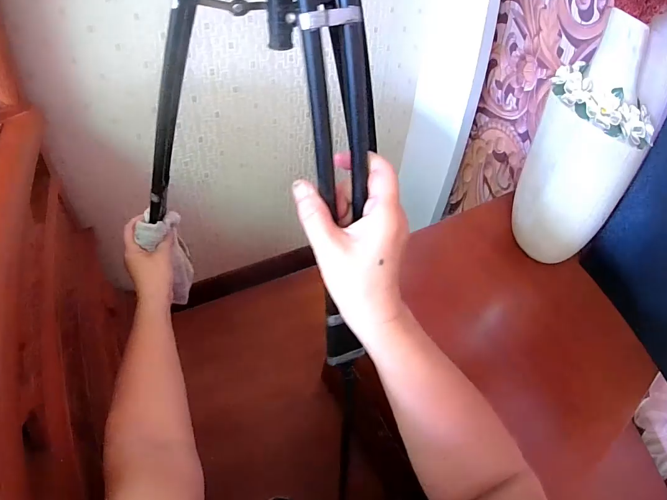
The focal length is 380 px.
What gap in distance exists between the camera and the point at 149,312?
37.7cm

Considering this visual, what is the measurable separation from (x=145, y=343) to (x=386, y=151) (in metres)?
0.76

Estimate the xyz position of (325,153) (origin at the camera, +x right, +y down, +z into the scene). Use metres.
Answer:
(-0.005, -0.064, 0.248)

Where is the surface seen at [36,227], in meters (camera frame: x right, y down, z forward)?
(-0.357, -0.024, 0.361)

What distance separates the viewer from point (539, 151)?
485 millimetres

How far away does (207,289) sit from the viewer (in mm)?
939

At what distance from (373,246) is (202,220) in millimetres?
650

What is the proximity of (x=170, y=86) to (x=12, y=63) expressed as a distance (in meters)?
0.32

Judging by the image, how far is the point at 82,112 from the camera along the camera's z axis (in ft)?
1.64

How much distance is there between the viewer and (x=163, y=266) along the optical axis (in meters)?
0.43

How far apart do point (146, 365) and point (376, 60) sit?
2.435ft

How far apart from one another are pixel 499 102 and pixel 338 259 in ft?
2.34

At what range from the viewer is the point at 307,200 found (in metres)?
0.26

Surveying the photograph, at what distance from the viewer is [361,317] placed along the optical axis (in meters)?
0.26

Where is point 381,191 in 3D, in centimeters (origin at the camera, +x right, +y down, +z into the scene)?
(3.3, -3.9, 25.8)

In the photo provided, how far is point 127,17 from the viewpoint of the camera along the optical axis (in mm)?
440

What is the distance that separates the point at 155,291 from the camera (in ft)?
1.32

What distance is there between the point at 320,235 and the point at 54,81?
1.706ft
